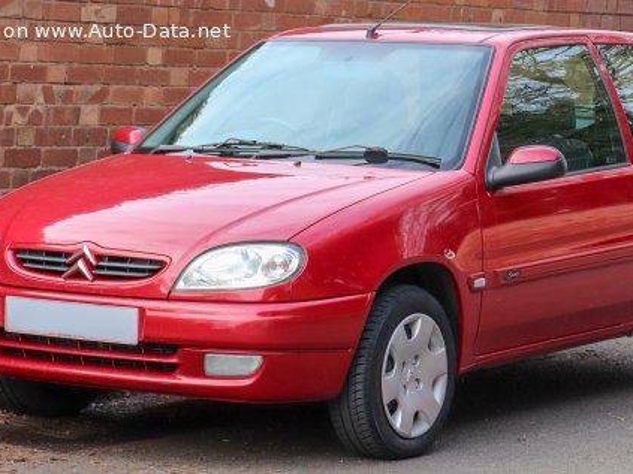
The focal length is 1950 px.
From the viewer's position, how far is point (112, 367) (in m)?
6.85

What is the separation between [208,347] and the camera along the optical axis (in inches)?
262

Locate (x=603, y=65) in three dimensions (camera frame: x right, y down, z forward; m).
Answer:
(1.30, -0.78, 8.75)

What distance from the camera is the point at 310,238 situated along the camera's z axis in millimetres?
6744

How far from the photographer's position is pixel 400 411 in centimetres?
708

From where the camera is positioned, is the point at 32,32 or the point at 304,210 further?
the point at 32,32

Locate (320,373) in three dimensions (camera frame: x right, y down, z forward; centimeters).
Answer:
(2, 47, 675)

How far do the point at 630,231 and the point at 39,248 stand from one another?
2.74m

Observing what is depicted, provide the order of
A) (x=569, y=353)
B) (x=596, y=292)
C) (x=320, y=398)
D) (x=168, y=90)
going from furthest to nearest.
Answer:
(x=168, y=90)
(x=569, y=353)
(x=596, y=292)
(x=320, y=398)

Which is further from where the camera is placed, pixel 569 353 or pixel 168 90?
pixel 168 90

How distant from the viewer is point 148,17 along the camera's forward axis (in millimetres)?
12180

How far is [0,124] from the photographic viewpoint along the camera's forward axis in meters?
11.4

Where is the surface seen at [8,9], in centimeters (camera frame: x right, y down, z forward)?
(-179, -132, 1132)

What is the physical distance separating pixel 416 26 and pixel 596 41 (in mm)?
863

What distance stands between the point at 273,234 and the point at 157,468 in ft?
3.15

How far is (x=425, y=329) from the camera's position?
7.18m

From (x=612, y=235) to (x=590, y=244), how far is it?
0.20 m

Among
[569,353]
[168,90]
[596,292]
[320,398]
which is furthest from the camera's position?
[168,90]

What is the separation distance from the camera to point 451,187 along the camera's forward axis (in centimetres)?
739

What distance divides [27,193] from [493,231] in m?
1.80

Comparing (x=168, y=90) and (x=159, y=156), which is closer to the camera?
(x=159, y=156)

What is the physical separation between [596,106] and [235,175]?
76.3 inches

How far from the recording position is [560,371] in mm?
9766
